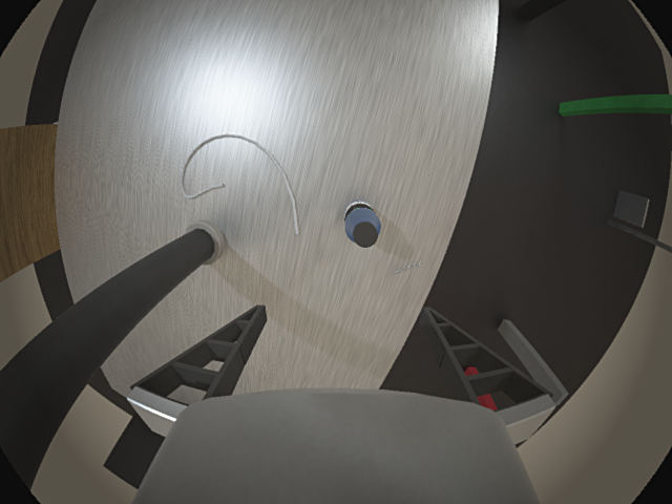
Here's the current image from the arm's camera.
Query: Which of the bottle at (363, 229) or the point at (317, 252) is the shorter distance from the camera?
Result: The bottle at (363, 229).
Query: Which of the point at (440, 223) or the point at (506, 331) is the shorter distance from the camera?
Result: The point at (440, 223).
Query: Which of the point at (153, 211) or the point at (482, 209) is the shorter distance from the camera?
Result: The point at (153, 211).
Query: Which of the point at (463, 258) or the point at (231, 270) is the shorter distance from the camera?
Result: The point at (231, 270).
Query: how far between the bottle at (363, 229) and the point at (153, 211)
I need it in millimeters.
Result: 457 mm.
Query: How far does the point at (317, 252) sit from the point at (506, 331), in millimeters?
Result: 1722 mm.
